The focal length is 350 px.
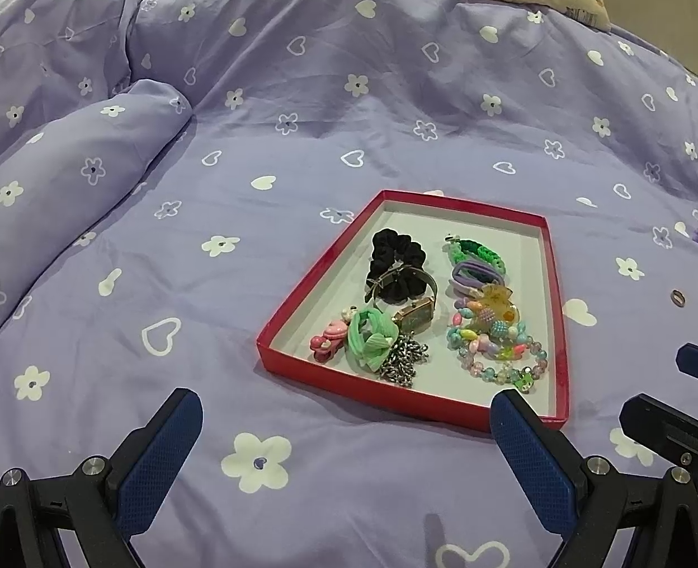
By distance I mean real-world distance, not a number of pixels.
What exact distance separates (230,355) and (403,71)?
0.527 metres

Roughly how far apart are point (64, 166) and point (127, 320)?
29.8 centimetres

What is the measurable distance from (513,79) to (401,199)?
0.371 metres

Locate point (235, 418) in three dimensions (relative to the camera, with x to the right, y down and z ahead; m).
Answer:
(-0.075, 0.088, 0.206)

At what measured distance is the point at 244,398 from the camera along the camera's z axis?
219 millimetres

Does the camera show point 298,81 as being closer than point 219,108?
Yes

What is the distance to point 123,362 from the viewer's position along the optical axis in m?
0.235

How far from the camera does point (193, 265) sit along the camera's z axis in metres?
0.343

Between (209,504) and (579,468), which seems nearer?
(579,468)

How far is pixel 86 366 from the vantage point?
22.9 centimetres

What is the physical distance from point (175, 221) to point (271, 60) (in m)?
0.355

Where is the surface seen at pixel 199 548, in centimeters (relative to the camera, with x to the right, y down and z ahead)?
(-8.2, 14.4, 13.5)

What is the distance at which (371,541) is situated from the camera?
0.141m

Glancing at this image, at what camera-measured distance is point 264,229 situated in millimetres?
391

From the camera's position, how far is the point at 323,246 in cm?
36.4

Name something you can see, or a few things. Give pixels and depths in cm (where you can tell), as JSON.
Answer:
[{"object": "red tray", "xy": [305, 306], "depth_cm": 28.8}, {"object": "small brown ring", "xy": [678, 297]}, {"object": "black scrunchie", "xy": [391, 257], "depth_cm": 32.2}]

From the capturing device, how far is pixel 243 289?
313mm
